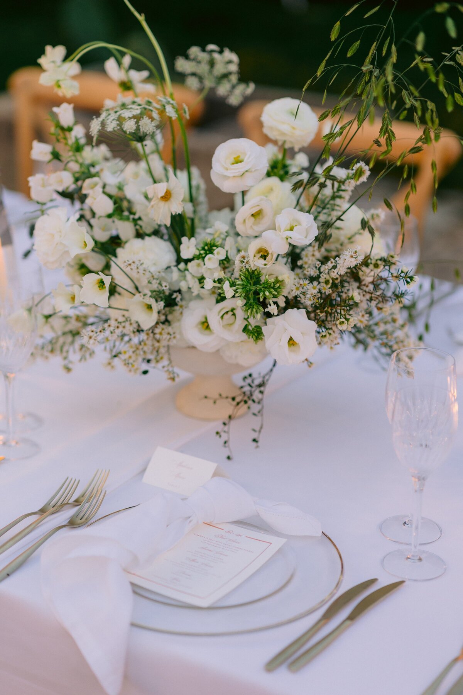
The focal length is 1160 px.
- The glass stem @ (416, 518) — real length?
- Approximately 8.4 cm.
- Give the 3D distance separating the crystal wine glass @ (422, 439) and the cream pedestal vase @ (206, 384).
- Approximately 42.3 cm.
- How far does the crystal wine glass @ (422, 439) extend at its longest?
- Approximately 22.9 cm.
